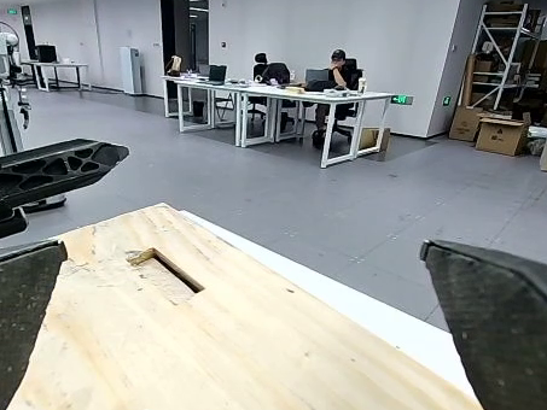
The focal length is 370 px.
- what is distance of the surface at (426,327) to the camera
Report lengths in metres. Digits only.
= 0.467
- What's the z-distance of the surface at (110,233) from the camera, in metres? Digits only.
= 0.643
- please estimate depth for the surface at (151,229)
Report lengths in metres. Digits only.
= 0.664
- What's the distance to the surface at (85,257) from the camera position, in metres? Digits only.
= 0.565
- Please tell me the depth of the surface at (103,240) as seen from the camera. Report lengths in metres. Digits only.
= 0.618
